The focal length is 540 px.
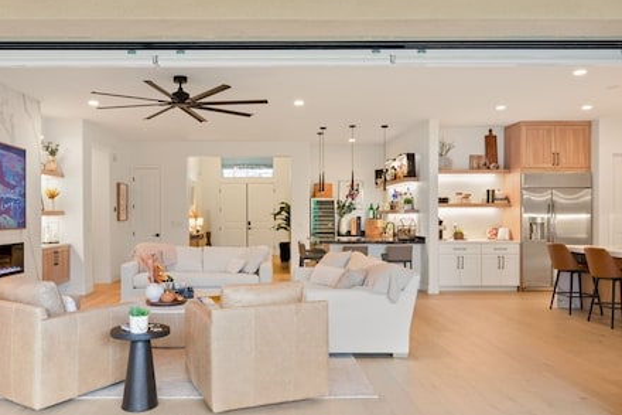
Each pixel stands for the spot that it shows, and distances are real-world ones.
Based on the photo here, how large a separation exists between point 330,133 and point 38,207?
5.34m

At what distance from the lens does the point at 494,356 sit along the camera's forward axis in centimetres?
509

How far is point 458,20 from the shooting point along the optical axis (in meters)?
2.85

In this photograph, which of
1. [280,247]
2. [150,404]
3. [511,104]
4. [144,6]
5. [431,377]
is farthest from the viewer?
[280,247]

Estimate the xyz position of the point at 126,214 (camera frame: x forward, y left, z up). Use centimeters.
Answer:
(1048, 364, -14)

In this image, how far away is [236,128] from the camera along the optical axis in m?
9.44

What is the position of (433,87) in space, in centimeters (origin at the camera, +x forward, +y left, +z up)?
(672, -148, 146)

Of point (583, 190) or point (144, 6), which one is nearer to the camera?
point (144, 6)

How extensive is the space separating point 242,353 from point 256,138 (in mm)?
7363

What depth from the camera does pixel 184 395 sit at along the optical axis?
3817mm

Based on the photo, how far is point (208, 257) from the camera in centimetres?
793

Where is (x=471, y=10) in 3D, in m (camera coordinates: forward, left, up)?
(2.84, -0.82, 1.00)

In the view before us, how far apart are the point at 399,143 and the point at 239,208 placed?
5.64m

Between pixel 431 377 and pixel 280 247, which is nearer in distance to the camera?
pixel 431 377

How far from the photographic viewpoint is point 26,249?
6699 mm

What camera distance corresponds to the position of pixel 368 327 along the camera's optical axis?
4.93 m

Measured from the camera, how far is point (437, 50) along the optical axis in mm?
3246

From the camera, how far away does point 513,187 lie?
921 centimetres

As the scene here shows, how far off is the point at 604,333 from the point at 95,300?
6.61 meters

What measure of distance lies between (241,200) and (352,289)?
32.9ft

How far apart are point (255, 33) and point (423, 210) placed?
6.80 meters

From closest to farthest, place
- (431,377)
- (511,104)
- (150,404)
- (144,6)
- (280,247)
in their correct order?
(144,6) < (150,404) < (431,377) < (511,104) < (280,247)

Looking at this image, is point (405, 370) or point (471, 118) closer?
point (405, 370)
